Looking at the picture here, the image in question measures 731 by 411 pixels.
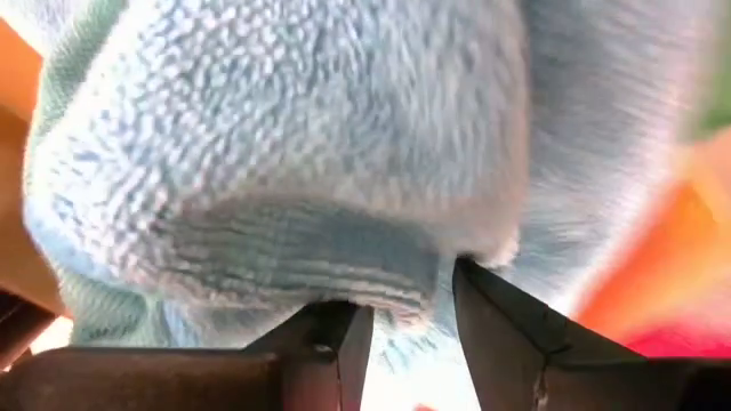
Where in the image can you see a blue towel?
(286, 148)

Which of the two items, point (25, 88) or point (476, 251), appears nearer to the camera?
point (476, 251)

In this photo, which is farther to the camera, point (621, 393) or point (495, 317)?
point (495, 317)

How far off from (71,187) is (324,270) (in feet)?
0.176

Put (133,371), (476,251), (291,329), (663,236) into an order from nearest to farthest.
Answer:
(133,371), (291,329), (476,251), (663,236)

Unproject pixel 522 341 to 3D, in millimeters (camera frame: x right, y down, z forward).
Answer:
(26, 22, 62)

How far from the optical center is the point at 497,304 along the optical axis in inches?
2.89

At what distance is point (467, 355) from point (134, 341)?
0.284ft

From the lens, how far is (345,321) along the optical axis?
67 mm

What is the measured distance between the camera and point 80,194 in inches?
2.87

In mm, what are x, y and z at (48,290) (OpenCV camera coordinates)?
(-127, 32, 145)

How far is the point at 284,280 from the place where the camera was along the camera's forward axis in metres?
0.083

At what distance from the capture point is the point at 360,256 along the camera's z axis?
0.086m

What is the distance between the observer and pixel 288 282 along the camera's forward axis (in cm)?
8.4

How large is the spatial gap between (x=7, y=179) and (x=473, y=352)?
0.195 meters

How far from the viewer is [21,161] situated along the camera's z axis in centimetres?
15.2

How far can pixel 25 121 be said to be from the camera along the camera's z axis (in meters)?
0.153

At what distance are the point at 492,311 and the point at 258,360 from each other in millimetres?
53
